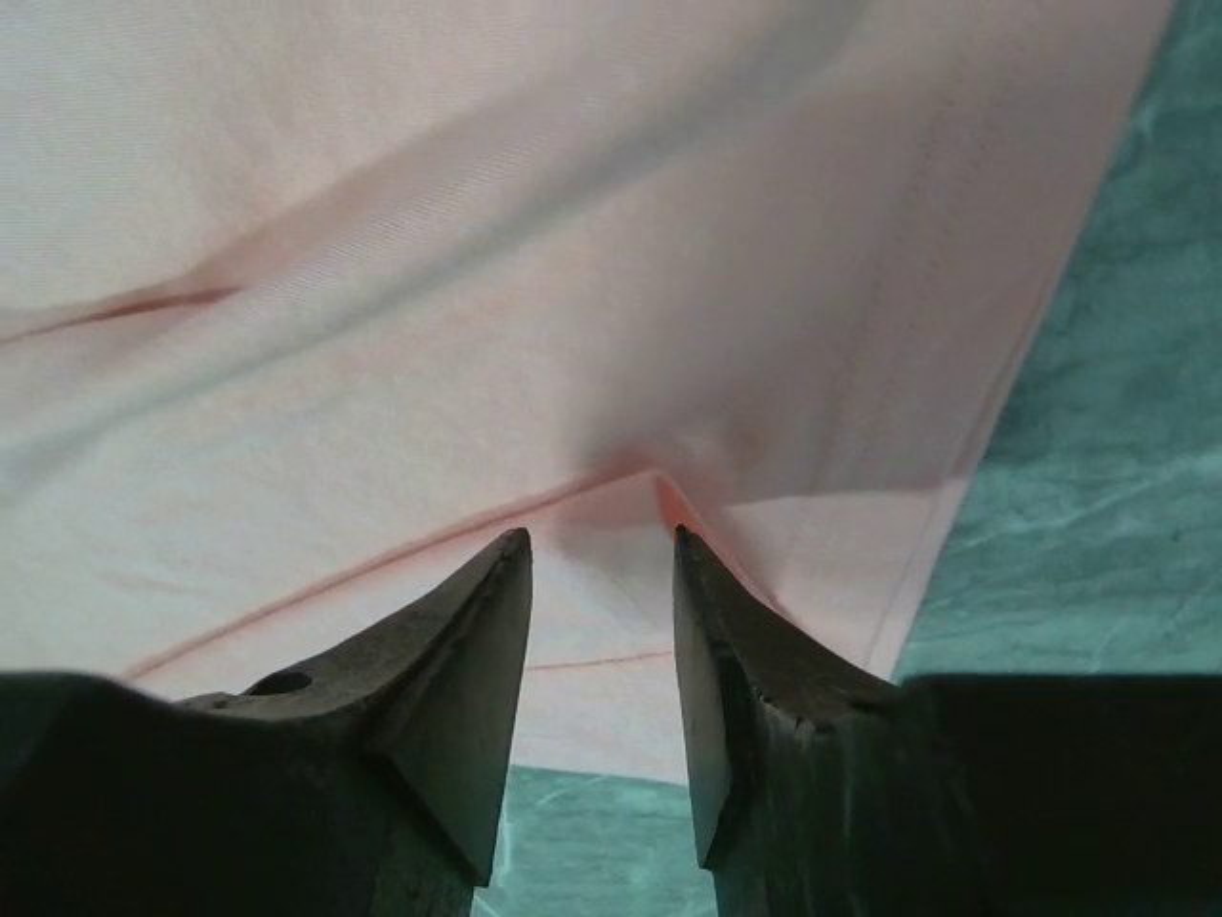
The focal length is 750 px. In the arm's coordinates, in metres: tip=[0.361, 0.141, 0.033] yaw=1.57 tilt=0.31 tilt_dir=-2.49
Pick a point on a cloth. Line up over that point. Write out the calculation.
Cloth: pixel (379, 281)
Spot straight below the gripper: (620, 486)
Offset right in the image ≈ -0.047 m
Offset up in the image ≈ 0.045 m
Image right, in the arm's axes = (cos(yaw), sin(yaw)) = (cos(1.57), sin(1.57)) = (0.001, 1.000)
Image up, in the arm's axes = (-sin(yaw), cos(yaw)) = (-1.000, 0.001)
Move = offset right * image right + offset up * image up = -0.047 * (0.001, 1.000) + 0.045 * (-1.000, 0.001) = (-0.045, -0.047) m
Target = tip + move = (0.361, 0.141) + (-0.045, -0.047) = (0.316, 0.094) m
Length of the move = sqrt((-0.045)^2 + (-0.047)^2) = 0.065 m
Already lined up (within 0.02 m)? 0.065 >= 0.02, so no
